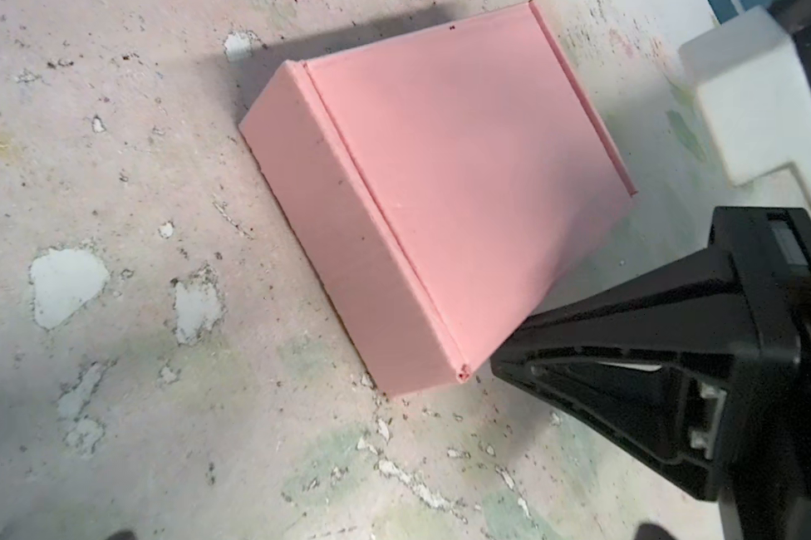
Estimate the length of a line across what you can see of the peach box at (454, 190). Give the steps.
True span ≈ 10.3 cm
Endpoints: (375, 42), (524, 319)
Apparent span = √((524 - 375)² + (319 - 42)²) = 315 px
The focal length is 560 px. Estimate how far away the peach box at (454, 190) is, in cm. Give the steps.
Distance from the camera = focal length · true span / apparent span = 560 · 10.3 / 315 = 18.3 cm
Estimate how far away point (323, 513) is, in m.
0.17
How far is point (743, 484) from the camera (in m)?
0.16
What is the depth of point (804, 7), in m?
0.13
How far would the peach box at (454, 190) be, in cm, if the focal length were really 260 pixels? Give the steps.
Distance from the camera = focal length · true span / apparent span = 260 · 10.3 / 315 = 8.5 cm
